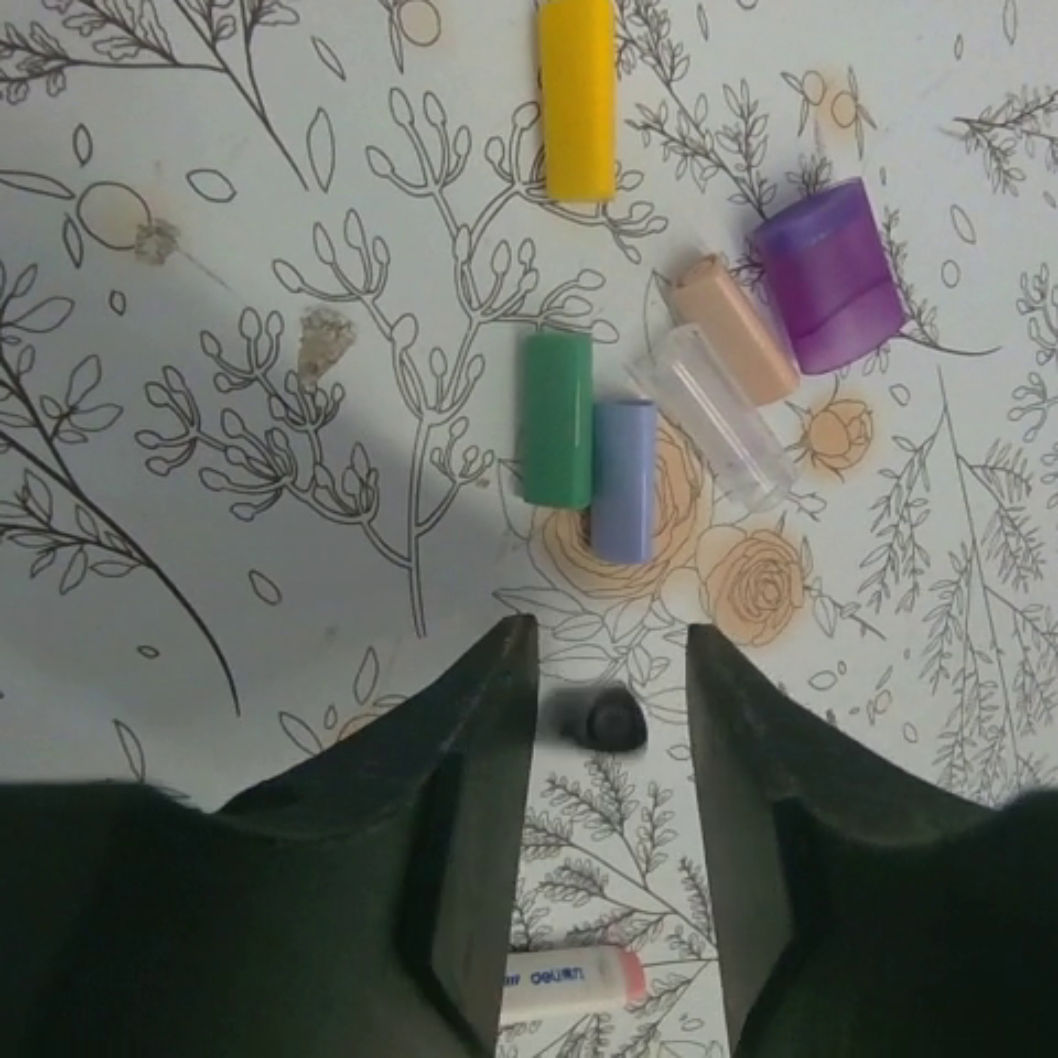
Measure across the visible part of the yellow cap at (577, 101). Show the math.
Actual span ≈ 1.3 cm
Edges: (541, 101), (616, 101)
Span in pixels = 616 − 541 = 75 px
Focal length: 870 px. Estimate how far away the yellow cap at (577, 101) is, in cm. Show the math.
Distance = focal length × actual span ÷ span in pixels = 870 × 1.3 ÷ 75 = 15.1 cm
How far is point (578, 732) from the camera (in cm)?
17.8
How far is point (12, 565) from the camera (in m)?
0.123
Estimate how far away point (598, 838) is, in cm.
18.7
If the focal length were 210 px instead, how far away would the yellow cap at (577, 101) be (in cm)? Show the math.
Distance = focal length × actual span ÷ span in pixels = 210 × 1.3 ÷ 75 = 3.6 cm
